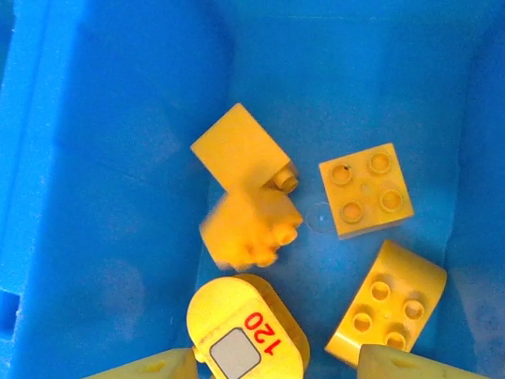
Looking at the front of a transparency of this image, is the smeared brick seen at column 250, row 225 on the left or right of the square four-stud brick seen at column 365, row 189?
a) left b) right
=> a)
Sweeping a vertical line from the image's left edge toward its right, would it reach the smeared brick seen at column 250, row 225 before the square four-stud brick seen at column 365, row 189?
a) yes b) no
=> a)
